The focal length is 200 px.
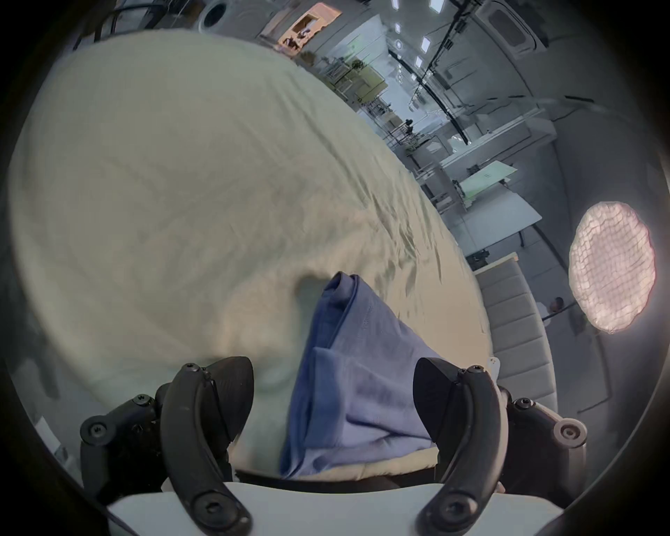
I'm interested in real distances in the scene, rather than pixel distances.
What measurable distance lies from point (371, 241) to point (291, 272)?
13.7cm

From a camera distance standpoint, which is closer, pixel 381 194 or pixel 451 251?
pixel 381 194

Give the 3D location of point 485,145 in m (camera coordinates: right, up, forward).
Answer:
(4.240, 3.489, 3.847)

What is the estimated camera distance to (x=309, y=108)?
0.335 meters

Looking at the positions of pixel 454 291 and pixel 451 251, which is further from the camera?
pixel 451 251

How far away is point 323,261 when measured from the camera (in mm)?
173

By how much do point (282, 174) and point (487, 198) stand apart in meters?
4.458

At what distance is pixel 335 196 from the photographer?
23.7 cm

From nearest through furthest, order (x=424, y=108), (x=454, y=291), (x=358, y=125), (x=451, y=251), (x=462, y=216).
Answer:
(x=454, y=291) → (x=358, y=125) → (x=451, y=251) → (x=462, y=216) → (x=424, y=108)

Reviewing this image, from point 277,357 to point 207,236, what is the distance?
0.288 feet

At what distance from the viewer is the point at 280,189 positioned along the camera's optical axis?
0.172 metres

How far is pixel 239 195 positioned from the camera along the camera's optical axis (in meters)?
0.137

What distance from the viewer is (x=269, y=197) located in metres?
0.159

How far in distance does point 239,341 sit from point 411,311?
0.227 m

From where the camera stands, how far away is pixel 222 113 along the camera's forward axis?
0.508 feet

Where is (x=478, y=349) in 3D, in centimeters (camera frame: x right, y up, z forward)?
(52.9, -29.8, 57.0)

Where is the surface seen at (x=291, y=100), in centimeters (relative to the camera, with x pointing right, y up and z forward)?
(-8.8, 33.4, 29.6)

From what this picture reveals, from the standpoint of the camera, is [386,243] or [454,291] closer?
[386,243]

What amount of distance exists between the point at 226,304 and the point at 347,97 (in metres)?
5.915

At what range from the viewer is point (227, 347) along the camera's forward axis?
0.093 m

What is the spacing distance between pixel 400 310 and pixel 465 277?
830mm

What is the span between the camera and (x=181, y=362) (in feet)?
0.235

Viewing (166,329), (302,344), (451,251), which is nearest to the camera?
(166,329)
